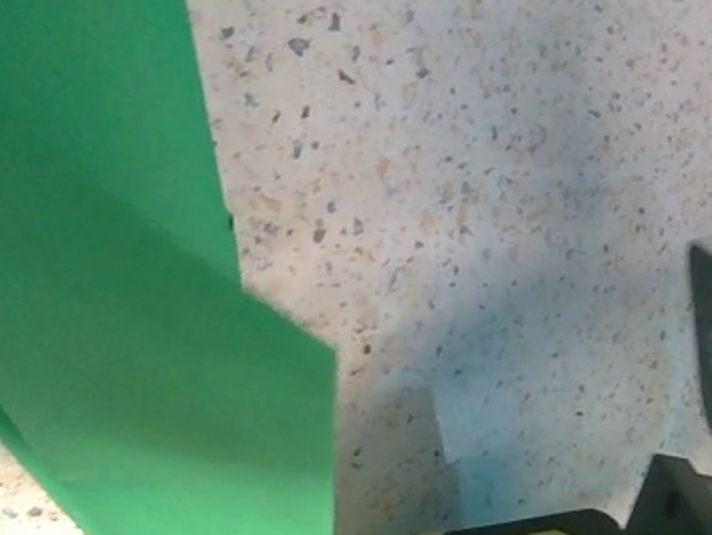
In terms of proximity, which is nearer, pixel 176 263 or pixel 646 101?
pixel 176 263

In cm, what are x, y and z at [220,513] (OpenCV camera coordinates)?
(-2.4, 4.4, 13.9)

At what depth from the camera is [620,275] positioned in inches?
8.94

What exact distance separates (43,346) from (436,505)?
0.102 metres

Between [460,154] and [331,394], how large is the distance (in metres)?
0.062

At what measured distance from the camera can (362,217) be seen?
0.162 meters

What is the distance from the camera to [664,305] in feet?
0.812

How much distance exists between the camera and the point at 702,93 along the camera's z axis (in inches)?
9.85

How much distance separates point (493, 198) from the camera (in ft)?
0.615

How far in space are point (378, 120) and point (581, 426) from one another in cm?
11.4

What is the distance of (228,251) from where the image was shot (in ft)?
0.464

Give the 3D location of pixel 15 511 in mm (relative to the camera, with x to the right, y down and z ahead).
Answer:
(-52, 38, 121)

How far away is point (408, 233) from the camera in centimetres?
17.1

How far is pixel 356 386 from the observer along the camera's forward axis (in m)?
0.164

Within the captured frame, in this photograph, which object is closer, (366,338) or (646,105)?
(366,338)

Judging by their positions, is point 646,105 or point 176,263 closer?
point 176,263

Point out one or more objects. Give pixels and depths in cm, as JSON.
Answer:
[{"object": "paper", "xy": [13, 194], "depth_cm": 11.8}]

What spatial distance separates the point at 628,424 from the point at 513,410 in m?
0.062
